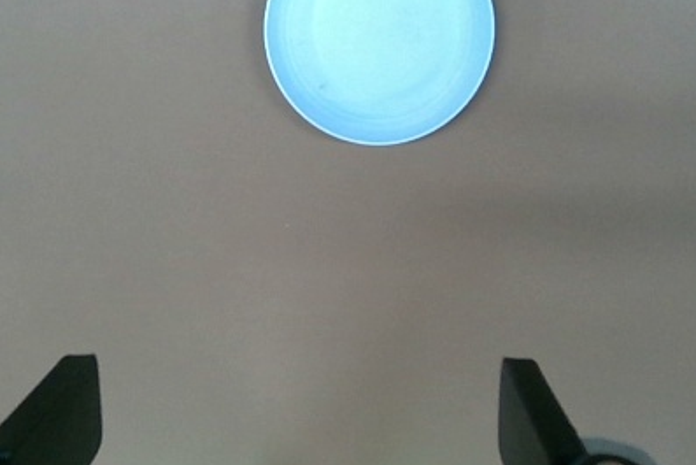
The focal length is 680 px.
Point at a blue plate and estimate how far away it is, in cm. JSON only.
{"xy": [377, 28], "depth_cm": 60.8}
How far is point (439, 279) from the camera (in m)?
0.658
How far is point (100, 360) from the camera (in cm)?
69.6
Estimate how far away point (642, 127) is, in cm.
61.8
